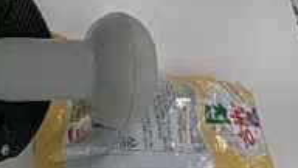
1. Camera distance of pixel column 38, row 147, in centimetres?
It's 25.2 cm away.
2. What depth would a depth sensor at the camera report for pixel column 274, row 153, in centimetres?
I'd estimate 45.4 cm.
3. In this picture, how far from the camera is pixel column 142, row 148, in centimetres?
Estimated at 26.0 cm.
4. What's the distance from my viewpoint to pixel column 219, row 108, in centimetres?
The depth is 31.5 cm.
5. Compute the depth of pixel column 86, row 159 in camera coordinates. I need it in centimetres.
Looks like 24.7 cm.
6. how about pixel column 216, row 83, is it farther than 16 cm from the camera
yes
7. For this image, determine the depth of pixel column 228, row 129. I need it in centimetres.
Depth: 31.0 cm.
